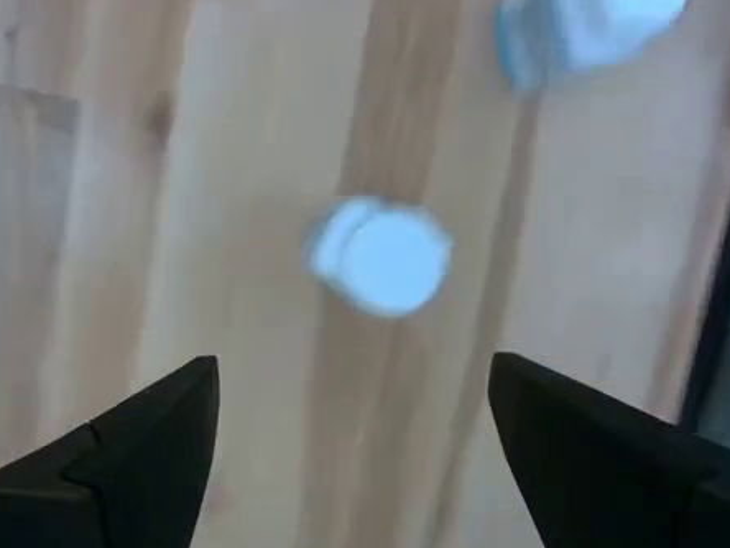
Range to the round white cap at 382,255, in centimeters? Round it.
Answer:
20 cm
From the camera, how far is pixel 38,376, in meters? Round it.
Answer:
0.25 m
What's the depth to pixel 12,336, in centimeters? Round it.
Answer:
25 cm
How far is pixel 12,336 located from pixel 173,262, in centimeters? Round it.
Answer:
9 cm
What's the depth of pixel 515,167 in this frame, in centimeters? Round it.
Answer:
31 cm
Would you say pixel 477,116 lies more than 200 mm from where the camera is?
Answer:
yes
